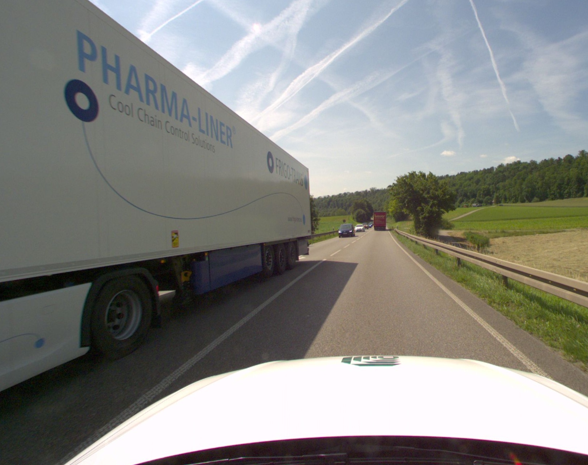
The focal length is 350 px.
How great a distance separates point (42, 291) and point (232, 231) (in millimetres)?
3829

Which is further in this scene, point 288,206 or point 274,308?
point 288,206

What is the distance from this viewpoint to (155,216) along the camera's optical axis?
535cm

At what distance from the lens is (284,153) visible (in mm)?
12088

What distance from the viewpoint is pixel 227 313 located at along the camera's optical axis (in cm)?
658

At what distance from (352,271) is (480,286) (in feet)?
15.2

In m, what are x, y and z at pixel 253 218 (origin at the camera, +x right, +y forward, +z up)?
(-0.90, 8.96, 0.34)

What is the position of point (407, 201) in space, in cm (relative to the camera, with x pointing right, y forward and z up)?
(1488, 4343, 393)

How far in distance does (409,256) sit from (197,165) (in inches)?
469

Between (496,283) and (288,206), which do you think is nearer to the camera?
(496,283)

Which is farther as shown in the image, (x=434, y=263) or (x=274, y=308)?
(x=434, y=263)

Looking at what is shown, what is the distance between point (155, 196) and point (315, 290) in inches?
166

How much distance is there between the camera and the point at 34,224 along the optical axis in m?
3.73

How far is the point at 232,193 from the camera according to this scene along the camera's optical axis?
779cm

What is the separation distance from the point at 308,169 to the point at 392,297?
9.74m

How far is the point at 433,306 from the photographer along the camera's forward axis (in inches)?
237

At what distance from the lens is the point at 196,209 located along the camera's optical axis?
6.34 meters

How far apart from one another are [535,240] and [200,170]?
207 ft

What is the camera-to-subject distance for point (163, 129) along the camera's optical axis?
560 centimetres

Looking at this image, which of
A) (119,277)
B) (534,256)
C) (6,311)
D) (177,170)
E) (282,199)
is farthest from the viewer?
(534,256)

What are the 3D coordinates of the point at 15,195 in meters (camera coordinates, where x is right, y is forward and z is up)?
(-2.37, 3.65, 0.33)

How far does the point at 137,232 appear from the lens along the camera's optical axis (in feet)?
16.3

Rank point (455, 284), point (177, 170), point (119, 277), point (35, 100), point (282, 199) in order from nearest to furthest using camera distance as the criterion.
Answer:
point (35, 100) < point (119, 277) < point (177, 170) < point (455, 284) < point (282, 199)
